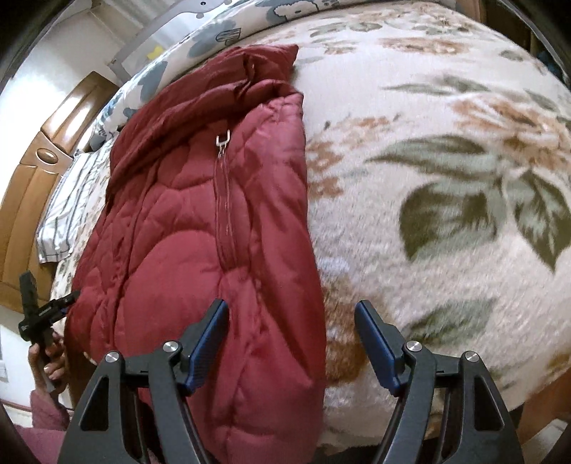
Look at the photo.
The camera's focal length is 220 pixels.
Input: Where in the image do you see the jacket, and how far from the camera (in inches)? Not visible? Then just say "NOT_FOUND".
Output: (186,214), 7 inches
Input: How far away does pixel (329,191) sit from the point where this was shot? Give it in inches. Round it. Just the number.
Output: 6
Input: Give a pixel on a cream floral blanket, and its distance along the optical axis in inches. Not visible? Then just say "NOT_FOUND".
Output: (428,178), 5 inches
